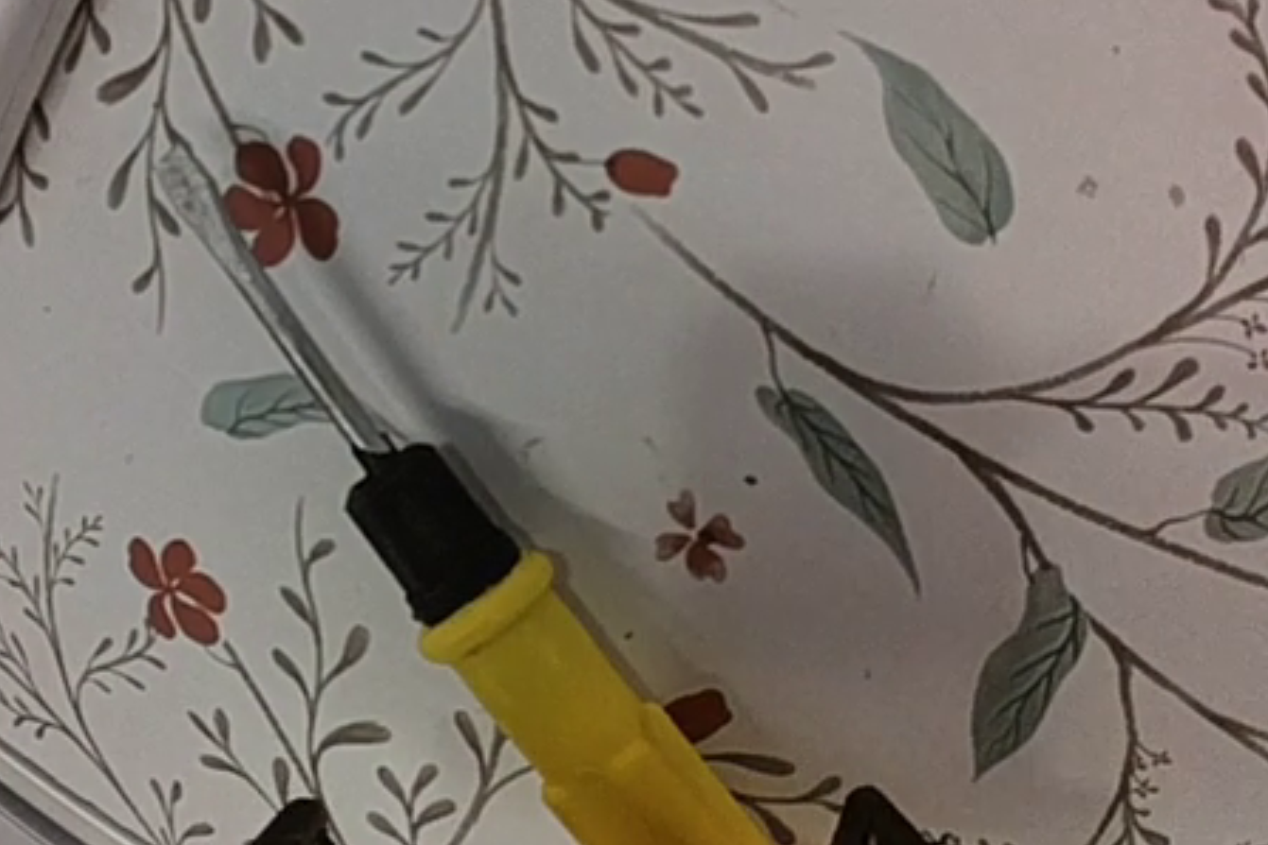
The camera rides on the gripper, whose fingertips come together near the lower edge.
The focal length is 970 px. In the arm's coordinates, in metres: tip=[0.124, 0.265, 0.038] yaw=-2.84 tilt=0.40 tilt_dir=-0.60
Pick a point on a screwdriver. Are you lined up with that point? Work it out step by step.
Screwdriver: at (631, 789)
Spot straight below the gripper: (612, 772)
Error right in the image ≈ 0.002 m
Error up in the image ≈ -0.003 m
Image right, in the arm's axes = (cos(yaw), sin(yaw)) = (cos(-2.84), sin(-2.84)) = (-0.955, -0.297)
Image up, in the arm's axes = (-sin(yaw), cos(yaw)) = (0.297, -0.955)
Move = error right * image right + error up * image up = 0.002 * (-0.955, -0.297) + (-0.003) * (0.297, -0.955) = (-0.003, 0.002) m
Goal = tip + move = (0.124, 0.265) + (-0.003, 0.002) = (0.121, 0.267) m
Distance to move = sqrt((-0.003)^2 + 0.002^2) = 0.004 m
Lined up (within 0.02 m)? 0.004 < 0.02, so yes
